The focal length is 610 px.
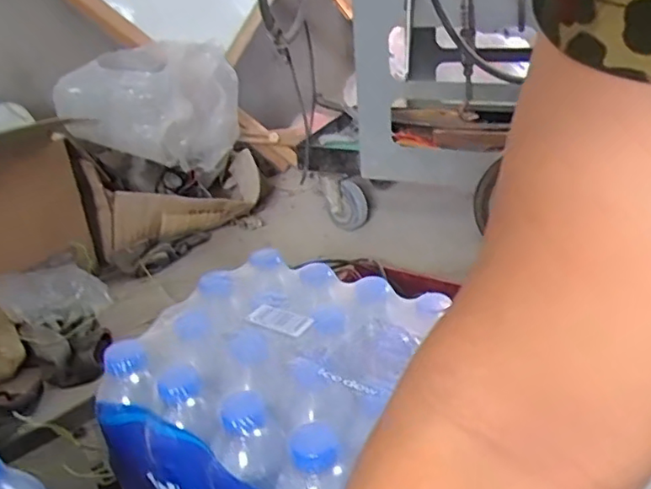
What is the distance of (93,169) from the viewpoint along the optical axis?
1.050 metres

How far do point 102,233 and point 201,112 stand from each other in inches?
11.08

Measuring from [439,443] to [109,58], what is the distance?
3.357 feet

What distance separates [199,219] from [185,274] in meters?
0.134

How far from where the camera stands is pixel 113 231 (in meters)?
1.087

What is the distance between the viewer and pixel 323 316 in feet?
1.710

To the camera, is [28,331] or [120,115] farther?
[120,115]

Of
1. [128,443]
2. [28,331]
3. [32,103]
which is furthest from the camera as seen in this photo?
[32,103]

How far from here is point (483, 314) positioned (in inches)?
7.62

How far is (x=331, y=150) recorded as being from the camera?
1113mm

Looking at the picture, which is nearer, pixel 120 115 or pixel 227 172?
pixel 120 115

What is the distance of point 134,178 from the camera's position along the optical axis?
1167mm

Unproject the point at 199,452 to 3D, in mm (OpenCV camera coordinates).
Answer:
(-92, 151, 446)

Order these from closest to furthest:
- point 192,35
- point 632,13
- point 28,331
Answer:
point 632,13 < point 28,331 < point 192,35

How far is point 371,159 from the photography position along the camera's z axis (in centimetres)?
106.2

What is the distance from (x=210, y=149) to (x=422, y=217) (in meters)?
0.442

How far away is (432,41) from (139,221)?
26.01 inches

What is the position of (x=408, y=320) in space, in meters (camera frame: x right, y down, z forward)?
(0.068, 0.063, 0.504)

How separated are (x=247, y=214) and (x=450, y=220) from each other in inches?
16.04

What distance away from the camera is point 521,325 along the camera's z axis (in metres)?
0.181

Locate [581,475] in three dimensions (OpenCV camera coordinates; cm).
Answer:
(8.1, 7.3, 19.4)

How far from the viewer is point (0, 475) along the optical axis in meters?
0.415

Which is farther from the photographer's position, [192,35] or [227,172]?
[192,35]
